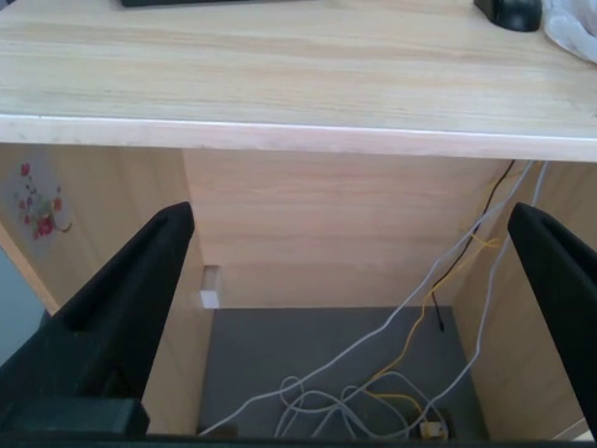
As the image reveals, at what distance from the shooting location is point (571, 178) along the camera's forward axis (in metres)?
0.718

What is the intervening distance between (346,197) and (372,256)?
0.740ft

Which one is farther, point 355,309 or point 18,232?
point 355,309

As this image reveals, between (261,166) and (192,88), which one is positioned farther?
(261,166)

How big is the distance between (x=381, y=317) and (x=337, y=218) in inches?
15.61

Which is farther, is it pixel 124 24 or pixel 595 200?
pixel 595 200

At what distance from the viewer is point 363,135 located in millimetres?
248

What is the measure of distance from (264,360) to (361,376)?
26.4 centimetres

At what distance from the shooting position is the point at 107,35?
31.9 cm

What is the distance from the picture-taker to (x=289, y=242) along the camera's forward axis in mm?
1008

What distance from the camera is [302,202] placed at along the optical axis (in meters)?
0.914

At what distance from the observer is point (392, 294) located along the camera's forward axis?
118.3cm

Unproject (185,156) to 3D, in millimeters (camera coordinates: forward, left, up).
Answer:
(814, 220, 132)

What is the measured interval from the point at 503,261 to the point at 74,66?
0.932 meters

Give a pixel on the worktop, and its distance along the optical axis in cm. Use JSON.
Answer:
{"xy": [238, 75], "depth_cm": 28.7}

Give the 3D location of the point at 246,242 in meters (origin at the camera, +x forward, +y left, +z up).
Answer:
(1.003, 0.125, -0.044)

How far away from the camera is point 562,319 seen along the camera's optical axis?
0.100 meters

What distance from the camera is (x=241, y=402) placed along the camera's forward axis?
1.036 metres
